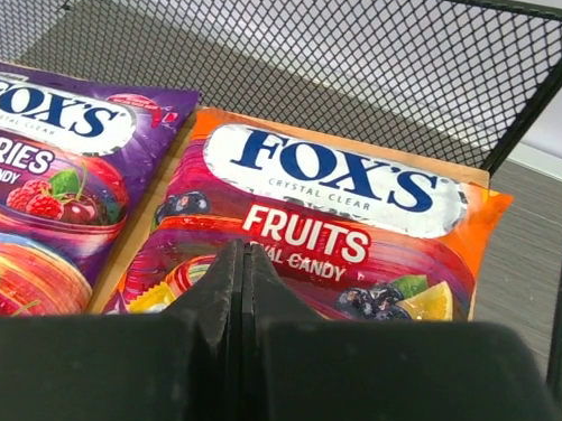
### Which one is farther, camera-wise: point column 25, row 277 or point column 125, row 47?
Point column 125, row 47.

### Distance of point column 340, row 185 from the lens?
15.3 centimetres.

### For the log: distance between point column 25, row 277 and point column 451, row 206?
15.2 centimetres.

### Taking point column 451, row 206 as the closer one, how much farther is point column 20, row 113?
3.2 centimetres.

